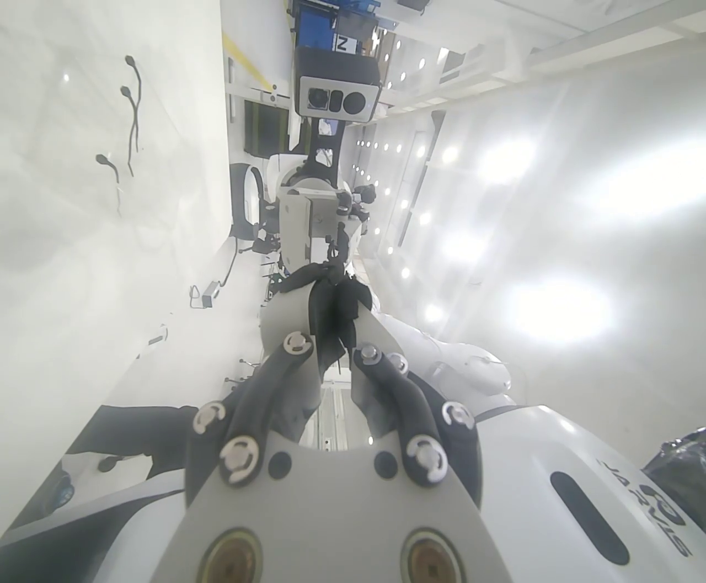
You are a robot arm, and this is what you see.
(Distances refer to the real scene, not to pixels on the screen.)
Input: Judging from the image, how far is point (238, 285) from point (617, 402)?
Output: ~483.8 centimetres.
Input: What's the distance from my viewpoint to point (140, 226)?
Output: ~26.7 centimetres.
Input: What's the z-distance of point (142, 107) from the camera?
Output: ~25.0 centimetres.
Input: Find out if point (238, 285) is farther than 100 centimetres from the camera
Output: Yes.
